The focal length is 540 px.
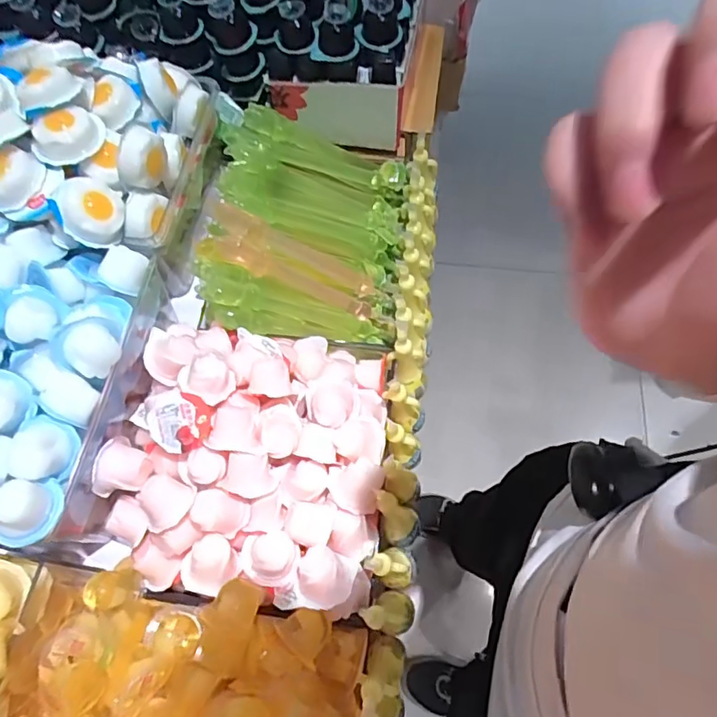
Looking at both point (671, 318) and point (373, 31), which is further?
point (373, 31)

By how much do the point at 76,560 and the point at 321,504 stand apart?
0.905 ft

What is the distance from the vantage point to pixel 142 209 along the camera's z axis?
0.583 meters

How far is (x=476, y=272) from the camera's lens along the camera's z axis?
73.21 inches

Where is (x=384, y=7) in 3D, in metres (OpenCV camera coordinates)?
(0.032, -0.434, 0.673)

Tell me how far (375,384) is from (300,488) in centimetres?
16.3

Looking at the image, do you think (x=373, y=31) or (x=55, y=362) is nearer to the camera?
(x=55, y=362)

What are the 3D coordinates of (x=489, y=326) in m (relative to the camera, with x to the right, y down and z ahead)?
(0.406, -0.099, 1.693)

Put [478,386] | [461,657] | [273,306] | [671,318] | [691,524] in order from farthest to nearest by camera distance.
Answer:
1. [478,386]
2. [461,657]
3. [273,306]
4. [691,524]
5. [671,318]

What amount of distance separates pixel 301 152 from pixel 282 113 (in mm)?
64

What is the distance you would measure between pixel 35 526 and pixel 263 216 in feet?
1.358

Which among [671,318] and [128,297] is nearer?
[671,318]

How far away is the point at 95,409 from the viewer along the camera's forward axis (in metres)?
0.507

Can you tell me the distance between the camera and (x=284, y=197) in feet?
2.314

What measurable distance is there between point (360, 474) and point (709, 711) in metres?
0.347

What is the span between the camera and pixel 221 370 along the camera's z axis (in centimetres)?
56.1

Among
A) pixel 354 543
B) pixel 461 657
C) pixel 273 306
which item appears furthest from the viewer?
pixel 461 657

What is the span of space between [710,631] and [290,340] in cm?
49.0

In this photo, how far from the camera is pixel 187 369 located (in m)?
0.563

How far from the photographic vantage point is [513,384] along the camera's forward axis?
1.617 m

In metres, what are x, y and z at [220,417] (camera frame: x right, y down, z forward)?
(-0.137, 0.059, 0.540)

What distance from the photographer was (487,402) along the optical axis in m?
1.601

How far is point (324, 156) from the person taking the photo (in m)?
0.766
